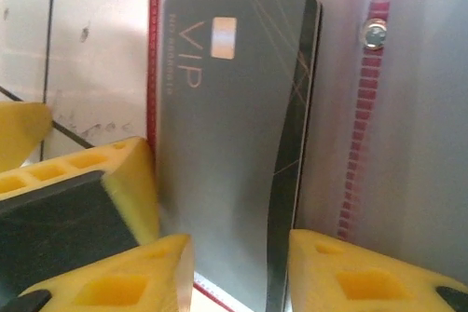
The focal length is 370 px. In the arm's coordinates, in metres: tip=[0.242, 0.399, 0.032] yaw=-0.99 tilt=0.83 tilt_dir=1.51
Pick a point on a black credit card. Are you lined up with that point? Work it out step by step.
Black credit card: at (231, 168)
Spot straight below the gripper: (264, 240)
Error right in the image ≈ -0.009 m
Error up in the image ≈ 0.019 m
Image right, in the arm's axes = (cos(yaw), sin(yaw)) = (cos(-0.99), sin(-0.99)) = (0.549, -0.836)
Image up, in the arm's axes = (-sin(yaw), cos(yaw)) = (0.836, 0.549)
Move = error right · image right + error up · image up = -0.009 · (0.549, -0.836) + 0.019 · (0.836, 0.549) = (0.011, 0.018) m
New position = tip + move = (0.242, 0.399) + (0.011, 0.018) = (0.253, 0.417) m
Distance to move = √(0.011² + 0.018²) = 0.021 m
Lined up (within 0.02 m)? 0.021 ≥ 0.02, so no
